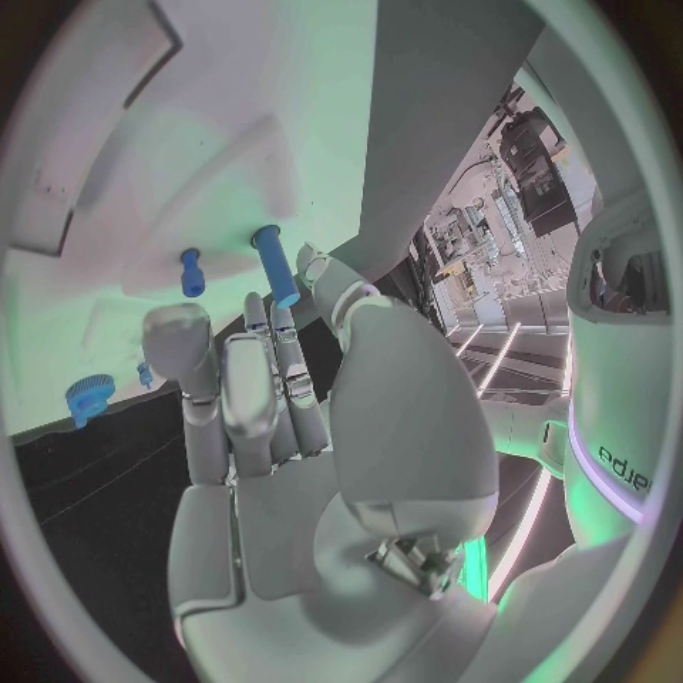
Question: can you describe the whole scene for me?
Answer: a grey robotic hand is reaching toward a pale surface that has a few blue parts on it, including pegs and a ridged, gear-like piece. on the right there's part of a white robot body with dark lettering, and behind it a cluttered area with equipment and glowing strips of light. the view is round and distorted, like a fisheye lens.

Question: I'd like to know which is nearer the camera: pixel x=434, y=157 or the shorter blue peg at x=191, y=269.
Answer: the shorter blue peg at x=191, y=269

Question: From the camera's point of view, is the blue cylindrical peg at x=275, y=263 more than 0.2 m away?
Answer: nope

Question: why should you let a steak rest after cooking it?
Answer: resting helps the meat hold on to its juices when you cut it.

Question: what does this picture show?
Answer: it's a wide-angle view of a robot hand held near a light surface with several blue parts on it.

Question: Taking pixel x=269, y=171 as the closer one, how much farther is pixel x=177, y=410?
Answer: 0.562 m

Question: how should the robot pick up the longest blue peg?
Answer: pinch it gently around its sides between the thumb and a finger, then pull it straight away from the surface.

Question: Based on this photo, what's the distance between the blue cylindrical peg at x=275, y=263 and pixel x=269, y=171?
Answer: 0.045 m

